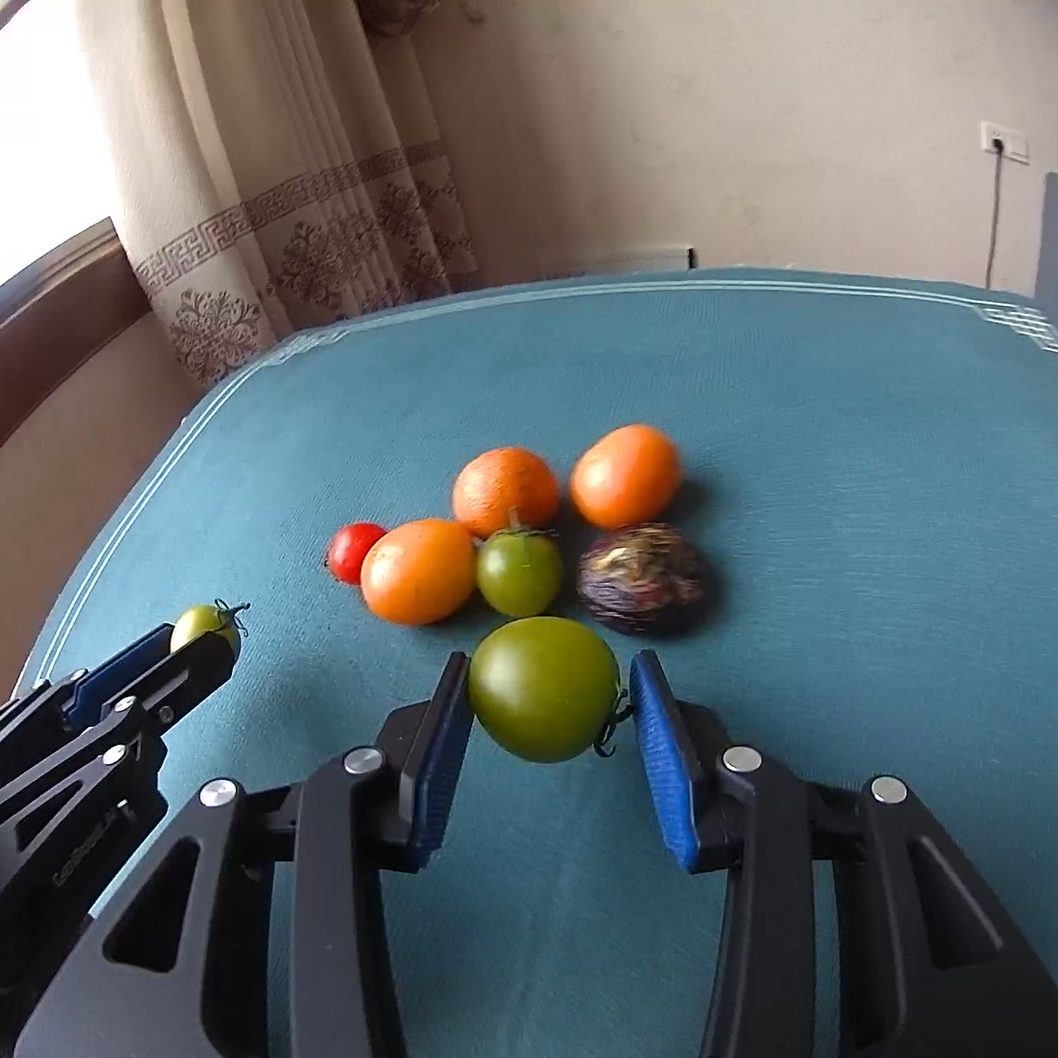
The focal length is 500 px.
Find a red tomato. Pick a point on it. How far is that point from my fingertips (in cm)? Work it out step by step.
Where the fingertips would meet: at (557, 675), depth ≈ 12.9 cm
Red tomato: at (351, 541), depth ≈ 18.3 cm
Ahead = object depth - fingertip depth = 18.3 - 12.9 = 5.4 cm
Right of the fingertips ≈ -7.9 cm
Down from the fingertips ≈ -3.5 cm
Total distance = √(ahead² + right² + down²) = √(5.4² + (-7.9)² + (-3.5)²) = 10.2 cm
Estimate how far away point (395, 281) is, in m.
0.854
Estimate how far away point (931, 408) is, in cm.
20.0
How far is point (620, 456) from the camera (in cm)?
16.8
